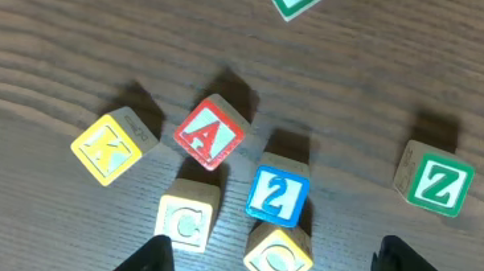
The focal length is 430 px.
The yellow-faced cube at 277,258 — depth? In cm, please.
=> about 23.9cm
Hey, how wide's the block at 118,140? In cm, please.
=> about 3.8cm
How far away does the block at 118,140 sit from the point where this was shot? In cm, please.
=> about 23.3cm
